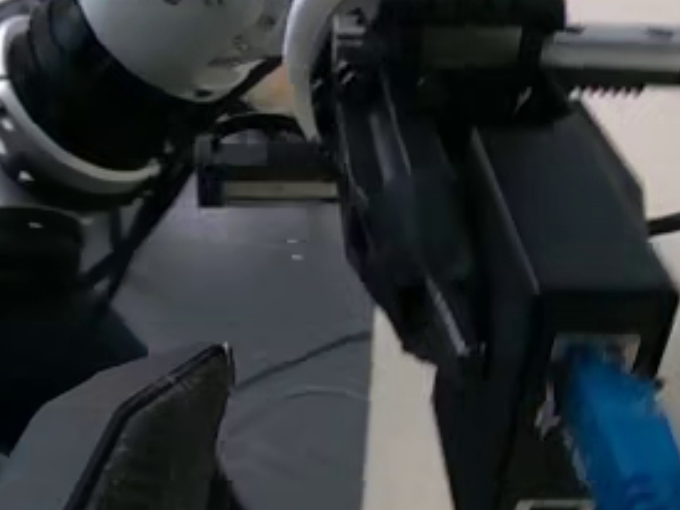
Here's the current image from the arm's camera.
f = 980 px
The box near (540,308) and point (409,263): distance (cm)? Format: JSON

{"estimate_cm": 2.9}

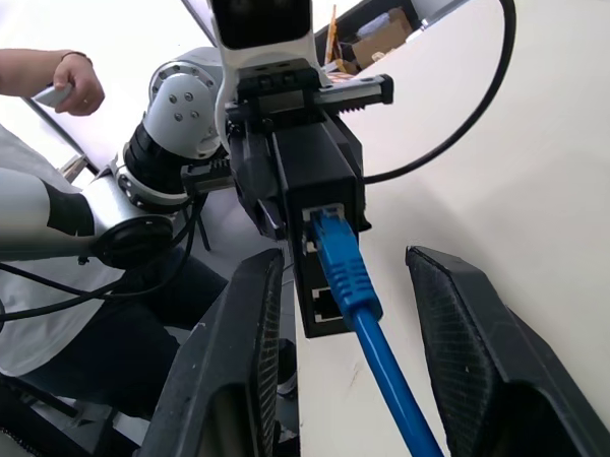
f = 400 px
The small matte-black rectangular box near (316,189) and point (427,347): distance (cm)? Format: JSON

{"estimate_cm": 5.0}

